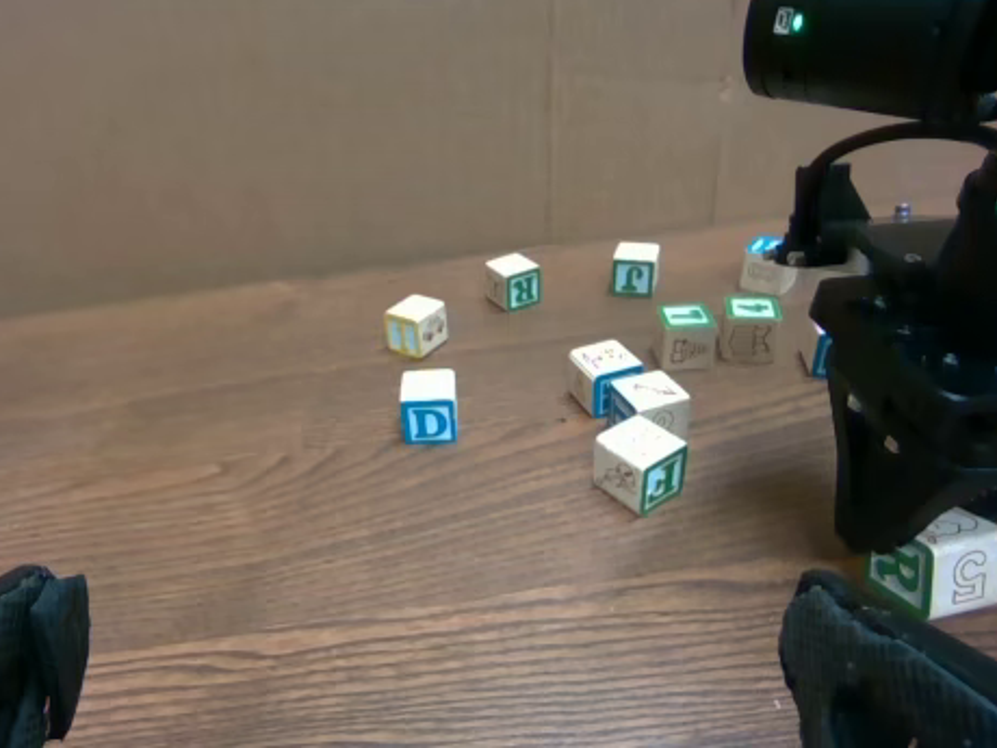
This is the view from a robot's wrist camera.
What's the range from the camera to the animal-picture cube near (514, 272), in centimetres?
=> 50.9 cm
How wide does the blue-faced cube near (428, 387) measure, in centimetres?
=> 2.9 cm
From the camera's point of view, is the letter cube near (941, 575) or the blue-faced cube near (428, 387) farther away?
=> the blue-faced cube
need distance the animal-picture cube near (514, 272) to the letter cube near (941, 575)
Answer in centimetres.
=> 31.9 cm
